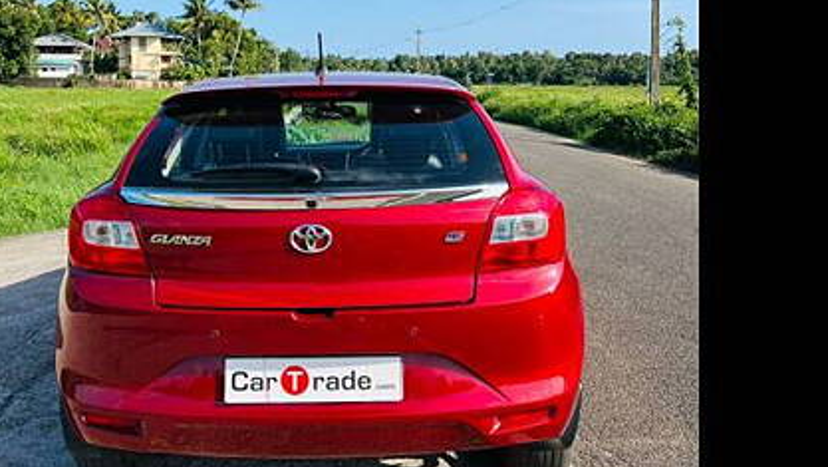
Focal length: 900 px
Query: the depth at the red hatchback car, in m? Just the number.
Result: 2.95
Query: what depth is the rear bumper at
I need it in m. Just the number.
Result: 2.96
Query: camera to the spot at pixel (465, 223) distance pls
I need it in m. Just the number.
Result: 3.00
